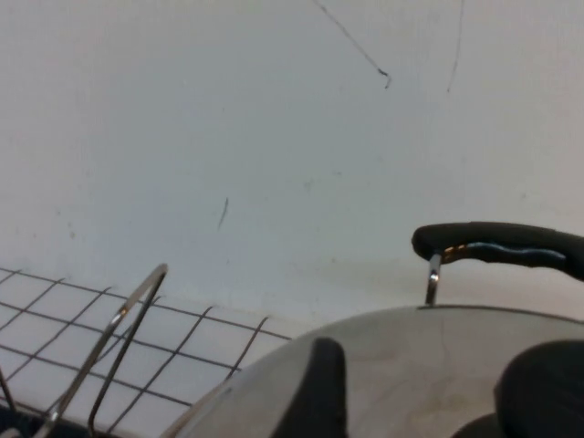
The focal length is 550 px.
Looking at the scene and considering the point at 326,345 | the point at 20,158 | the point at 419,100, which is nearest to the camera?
the point at 326,345

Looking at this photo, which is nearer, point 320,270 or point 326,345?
point 326,345

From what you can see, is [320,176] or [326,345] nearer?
[326,345]

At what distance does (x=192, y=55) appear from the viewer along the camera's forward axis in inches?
14.06

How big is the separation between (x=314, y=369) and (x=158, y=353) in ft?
1.220

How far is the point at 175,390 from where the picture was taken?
413mm

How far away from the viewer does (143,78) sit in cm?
37.9

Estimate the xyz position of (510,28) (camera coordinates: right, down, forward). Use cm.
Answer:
(11.4, -10.5, 28.9)

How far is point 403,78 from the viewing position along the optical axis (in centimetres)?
32.1

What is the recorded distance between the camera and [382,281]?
0.408 metres

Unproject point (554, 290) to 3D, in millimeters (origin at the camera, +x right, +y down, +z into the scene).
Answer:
(180, 41, 380)

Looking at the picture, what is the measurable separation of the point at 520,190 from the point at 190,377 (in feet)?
0.882

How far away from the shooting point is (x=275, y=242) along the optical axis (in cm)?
41.3

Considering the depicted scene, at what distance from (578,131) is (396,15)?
0.388 feet

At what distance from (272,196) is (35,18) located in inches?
7.93

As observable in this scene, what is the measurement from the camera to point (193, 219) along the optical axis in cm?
43.0

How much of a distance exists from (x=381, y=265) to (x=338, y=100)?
126 mm

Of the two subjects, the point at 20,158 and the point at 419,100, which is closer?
the point at 419,100

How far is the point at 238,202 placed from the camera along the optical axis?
40.8 centimetres

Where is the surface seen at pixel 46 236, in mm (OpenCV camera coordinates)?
(-219, 5, 501)

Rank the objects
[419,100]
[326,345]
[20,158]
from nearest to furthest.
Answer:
[326,345] → [419,100] → [20,158]

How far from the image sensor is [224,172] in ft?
1.306

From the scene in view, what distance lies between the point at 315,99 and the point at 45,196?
263mm
